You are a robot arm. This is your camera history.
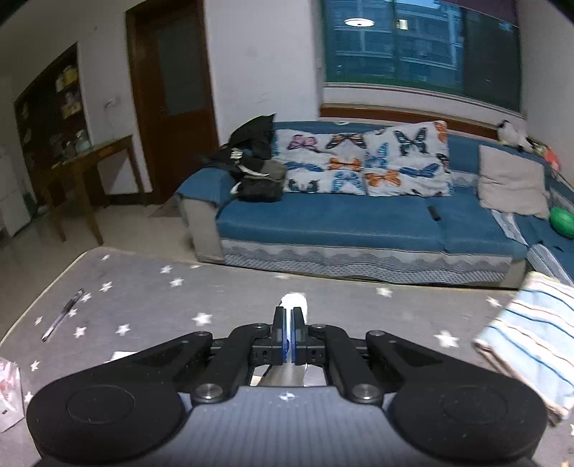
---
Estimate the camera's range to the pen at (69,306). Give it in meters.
0.38 meters
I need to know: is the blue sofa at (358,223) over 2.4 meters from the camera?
no
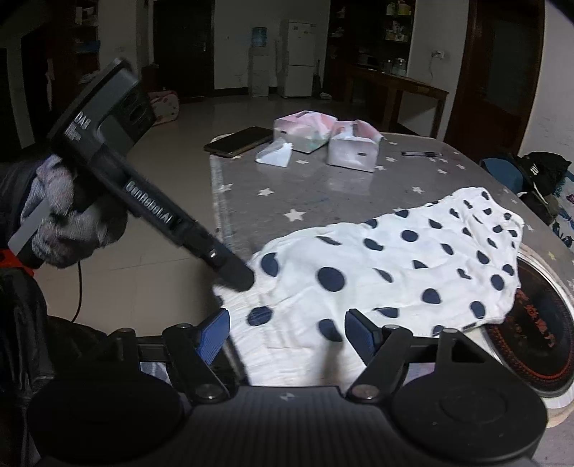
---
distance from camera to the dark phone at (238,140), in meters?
0.51 meters
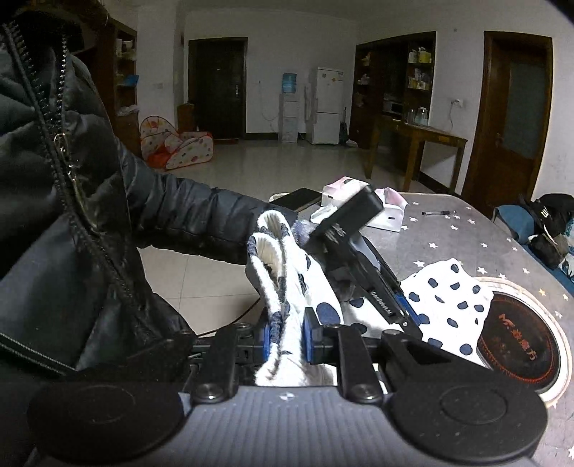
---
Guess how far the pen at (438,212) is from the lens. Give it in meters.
0.69 meters
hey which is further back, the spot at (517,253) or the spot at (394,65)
the spot at (394,65)
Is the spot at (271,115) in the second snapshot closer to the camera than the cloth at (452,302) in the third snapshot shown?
no
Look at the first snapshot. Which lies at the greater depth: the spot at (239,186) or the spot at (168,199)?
the spot at (168,199)
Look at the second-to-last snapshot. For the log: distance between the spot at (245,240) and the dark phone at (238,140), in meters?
0.30 meters
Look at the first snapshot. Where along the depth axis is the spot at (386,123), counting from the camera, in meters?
1.59 meters
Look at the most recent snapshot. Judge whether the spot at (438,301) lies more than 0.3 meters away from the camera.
yes
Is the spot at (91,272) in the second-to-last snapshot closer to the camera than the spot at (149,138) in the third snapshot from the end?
yes
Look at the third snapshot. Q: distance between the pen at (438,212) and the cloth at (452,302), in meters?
0.41 meters
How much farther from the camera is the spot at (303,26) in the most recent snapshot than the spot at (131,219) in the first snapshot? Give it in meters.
1.24 meters
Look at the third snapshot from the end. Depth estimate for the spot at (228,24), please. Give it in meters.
1.38 meters
